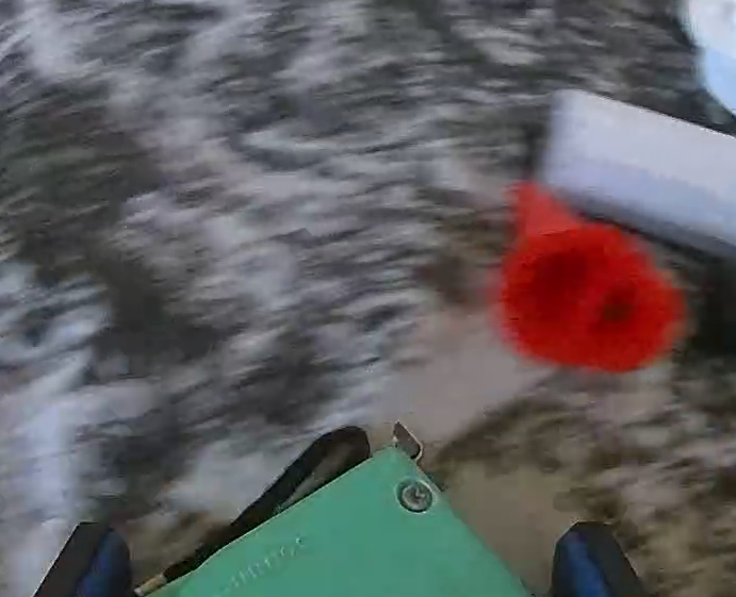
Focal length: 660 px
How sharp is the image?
The image is blurry, with strong motion blur across the background.
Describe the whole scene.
A green object with a screw near its corner sits at the bottom between two dark gripper tips with blue on them. A bright red object lies to the right, beside a pale, straight-edged item. The surface behind them is a mottled mix of grey, white and brown.
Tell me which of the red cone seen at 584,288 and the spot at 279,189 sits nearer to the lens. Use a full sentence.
Looking at the red cone seen at 584,288 and the spot at 279,189, what sits nearer the lens is the red cone seen at 584,288.
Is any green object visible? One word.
Yes
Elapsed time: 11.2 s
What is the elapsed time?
The elapsed time is 11.2 s.
